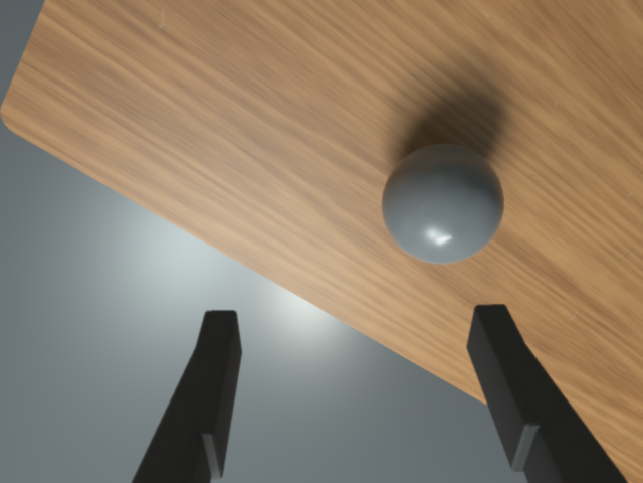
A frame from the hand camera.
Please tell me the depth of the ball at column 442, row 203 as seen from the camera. ~20.8 centimetres
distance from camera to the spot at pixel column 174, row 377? ~33.8 centimetres
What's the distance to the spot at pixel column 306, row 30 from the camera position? ~22.1 centimetres
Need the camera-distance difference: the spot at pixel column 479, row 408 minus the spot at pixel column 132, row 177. ~10.0 centimetres
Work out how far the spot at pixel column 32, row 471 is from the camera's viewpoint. ~39.2 centimetres
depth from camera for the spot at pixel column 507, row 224 ~27.6 centimetres
